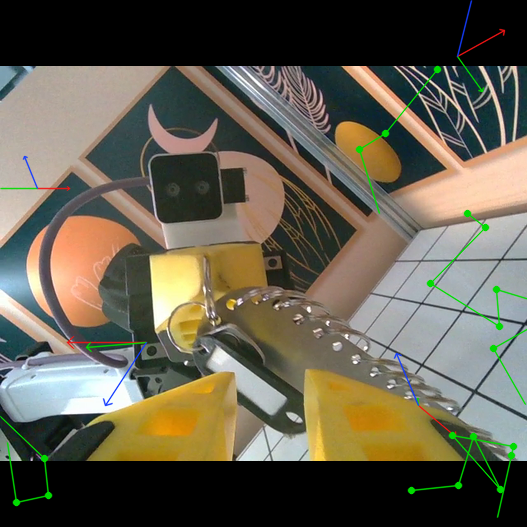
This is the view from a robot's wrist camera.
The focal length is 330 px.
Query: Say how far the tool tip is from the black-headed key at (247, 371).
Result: 2.5 cm.
